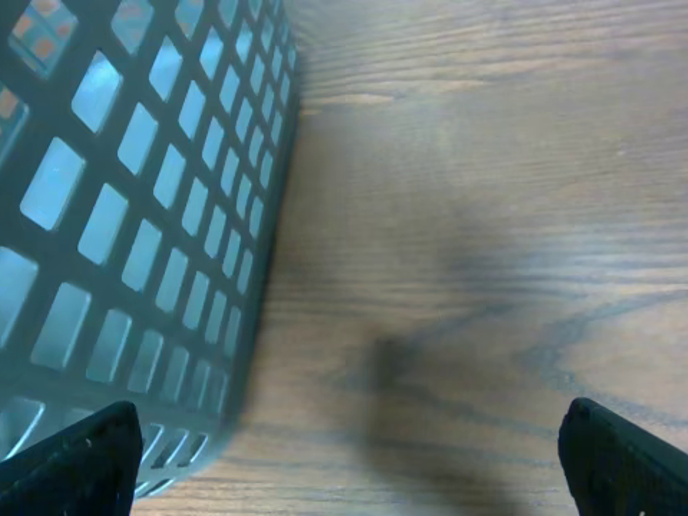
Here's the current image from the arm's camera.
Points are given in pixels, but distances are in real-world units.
What's the straight distance from point <231, 189> over to point <386, 271>? Tell me briefly. Around 4.4 in.
Point <386, 271> vs point <42, 121>, which is nearer the lens? Tell me briefly. Should be point <42, 121>.
Depth estimate for point <637, 185>, please. Tell me briefly. I'd say 11.3 in.
Taking point <135, 316> as the reference, how far behind it is point <231, 189> in depth? Tell me briefly. Depth difference is 3.0 in.
Is the camera closer to point <535, 52> than to point <585, 456>? True or false? False.
